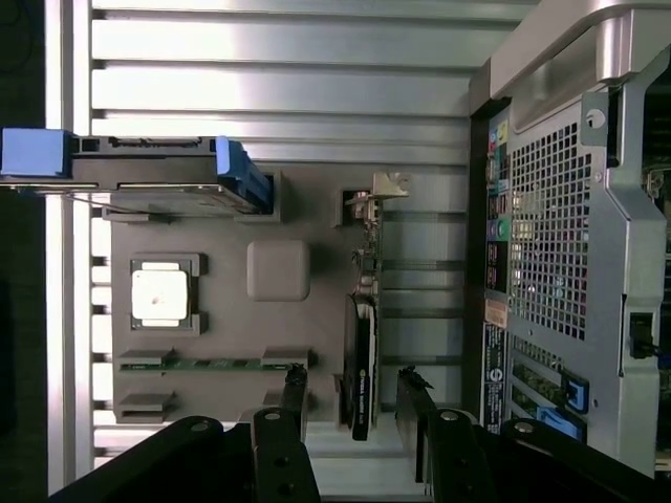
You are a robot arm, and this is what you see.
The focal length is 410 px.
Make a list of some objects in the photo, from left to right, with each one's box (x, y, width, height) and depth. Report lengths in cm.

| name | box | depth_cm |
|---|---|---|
| green RAM stick | [121, 358, 170, 14] | 31.9 |
| black graphics card | [343, 294, 33, 147] | 26.1 |

